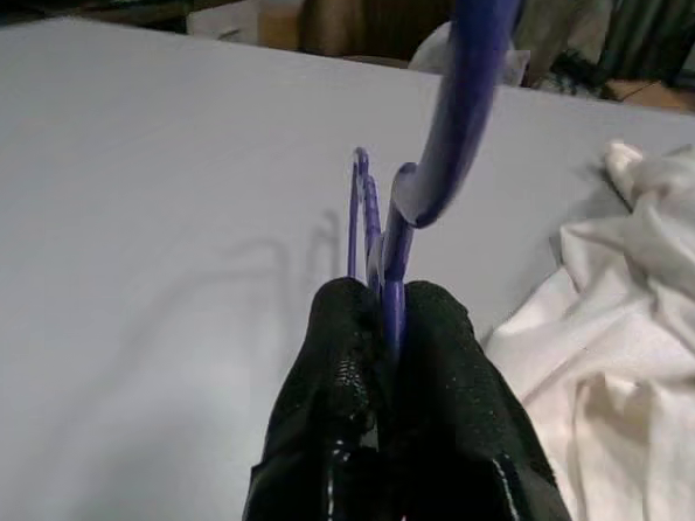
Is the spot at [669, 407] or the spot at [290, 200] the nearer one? The spot at [669, 407].
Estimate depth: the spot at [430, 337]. About 0.073 m from the camera.
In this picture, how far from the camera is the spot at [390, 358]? It's roughly 0.076 m from the lens.
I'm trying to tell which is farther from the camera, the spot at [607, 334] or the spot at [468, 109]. The spot at [607, 334], by depth.
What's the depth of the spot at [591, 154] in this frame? Close to 0.424 m.
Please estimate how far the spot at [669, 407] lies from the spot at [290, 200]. roughly 0.232 m
